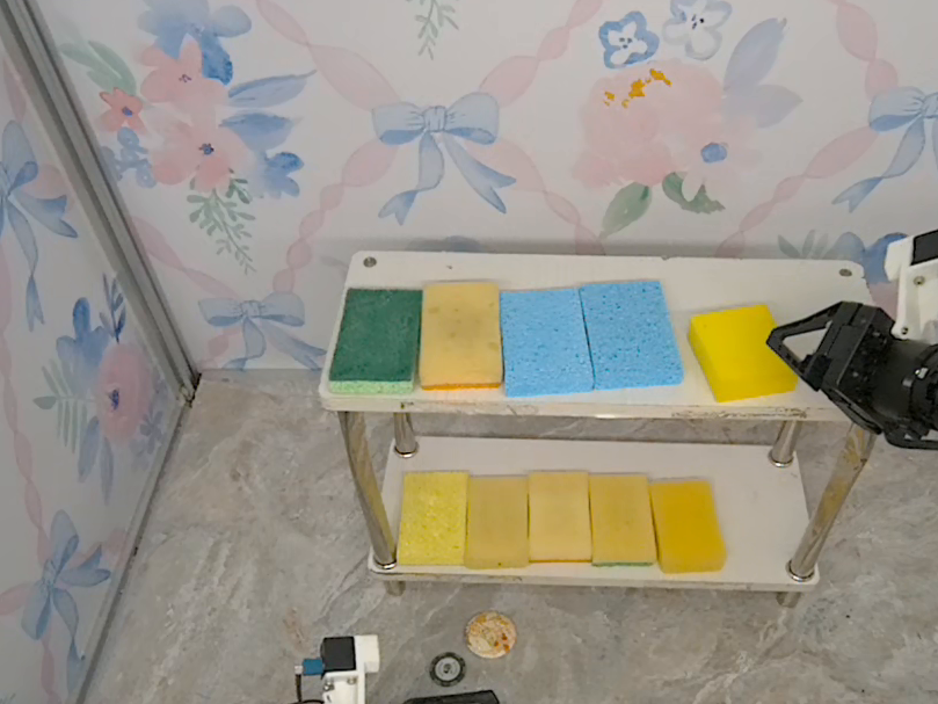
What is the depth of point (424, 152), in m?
1.01
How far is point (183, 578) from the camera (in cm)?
102.9
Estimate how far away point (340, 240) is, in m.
1.09
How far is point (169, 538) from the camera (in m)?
1.06
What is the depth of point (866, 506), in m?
1.10
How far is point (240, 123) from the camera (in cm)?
97.5
